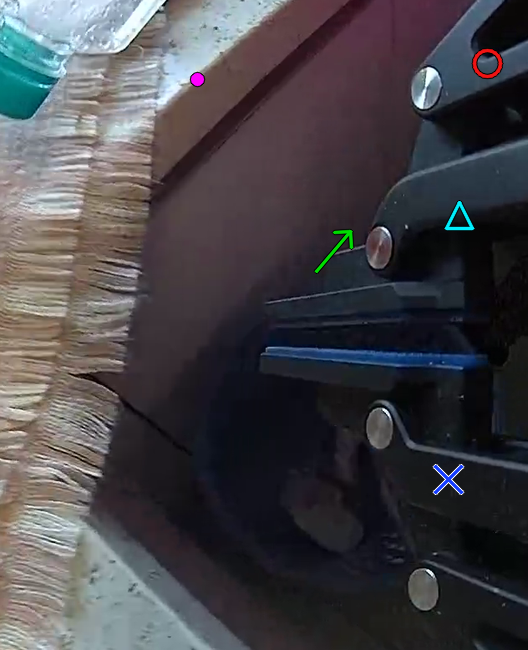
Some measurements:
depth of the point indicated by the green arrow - 54 centimetres
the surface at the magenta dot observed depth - 21 centimetres
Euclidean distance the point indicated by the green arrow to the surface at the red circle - 49 centimetres
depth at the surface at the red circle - 6 centimetres
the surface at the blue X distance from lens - 7 centimetres
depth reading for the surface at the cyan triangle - 7 centimetres
